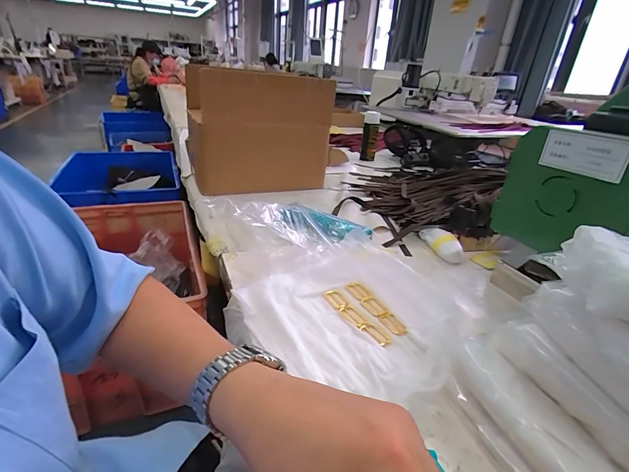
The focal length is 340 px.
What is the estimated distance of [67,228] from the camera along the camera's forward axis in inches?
11.37

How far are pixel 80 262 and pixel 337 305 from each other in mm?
364

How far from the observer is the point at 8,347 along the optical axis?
0.653 ft

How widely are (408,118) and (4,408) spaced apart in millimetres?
2456

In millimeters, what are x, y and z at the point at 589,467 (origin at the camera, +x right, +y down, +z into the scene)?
(233, 196, 291)

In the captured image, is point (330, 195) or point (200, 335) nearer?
point (200, 335)

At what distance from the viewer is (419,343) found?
493 mm

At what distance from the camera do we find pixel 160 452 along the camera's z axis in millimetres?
416

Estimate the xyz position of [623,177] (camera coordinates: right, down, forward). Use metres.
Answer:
(0.310, -0.059, 0.344)

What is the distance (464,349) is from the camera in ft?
1.308

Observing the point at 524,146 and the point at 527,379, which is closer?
the point at 527,379

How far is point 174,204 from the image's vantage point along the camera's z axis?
5.745 feet

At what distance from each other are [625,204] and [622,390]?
18.8 cm

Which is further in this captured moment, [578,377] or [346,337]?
[346,337]

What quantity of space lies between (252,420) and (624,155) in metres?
0.418

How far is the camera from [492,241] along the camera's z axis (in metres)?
0.769

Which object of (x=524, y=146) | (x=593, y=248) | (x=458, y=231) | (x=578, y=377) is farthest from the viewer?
(x=458, y=231)

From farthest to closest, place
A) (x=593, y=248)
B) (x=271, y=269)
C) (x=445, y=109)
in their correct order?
(x=445, y=109) → (x=271, y=269) → (x=593, y=248)

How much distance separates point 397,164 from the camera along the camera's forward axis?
1.427 meters

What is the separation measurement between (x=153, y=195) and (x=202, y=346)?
170.8 centimetres

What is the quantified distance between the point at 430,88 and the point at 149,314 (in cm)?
254.3

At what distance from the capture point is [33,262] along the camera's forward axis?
0.805 feet

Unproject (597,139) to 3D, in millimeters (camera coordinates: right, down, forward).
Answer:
(296, -101, 359)
